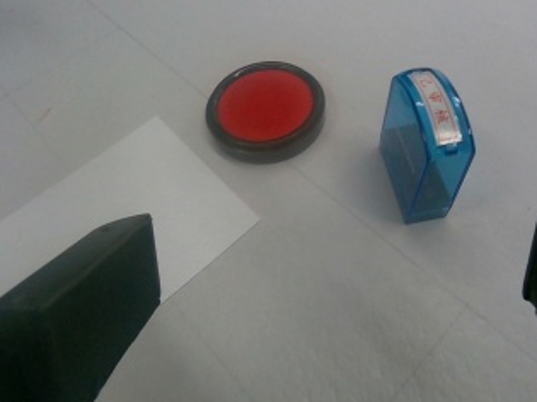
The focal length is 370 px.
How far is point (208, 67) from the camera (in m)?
0.25
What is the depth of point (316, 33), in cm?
25.8
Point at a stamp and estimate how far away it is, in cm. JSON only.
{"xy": [428, 145], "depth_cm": 13.8}
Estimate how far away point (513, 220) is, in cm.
17.8
